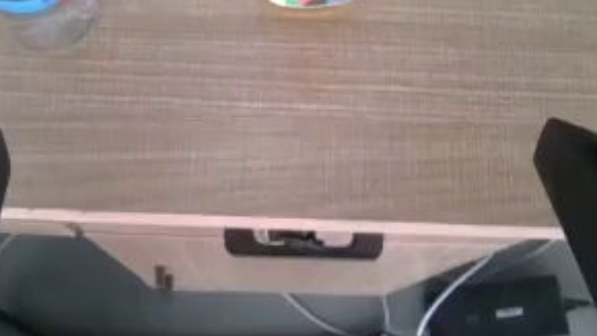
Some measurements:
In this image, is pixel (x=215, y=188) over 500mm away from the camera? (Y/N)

N.

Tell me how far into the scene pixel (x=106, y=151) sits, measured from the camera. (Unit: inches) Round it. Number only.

14

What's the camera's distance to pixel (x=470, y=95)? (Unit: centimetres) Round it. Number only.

40

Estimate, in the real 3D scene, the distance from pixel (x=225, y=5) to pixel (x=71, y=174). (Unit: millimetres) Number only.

136

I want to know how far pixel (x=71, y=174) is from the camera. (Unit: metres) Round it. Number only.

0.36

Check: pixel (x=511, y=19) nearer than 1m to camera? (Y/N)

Y.

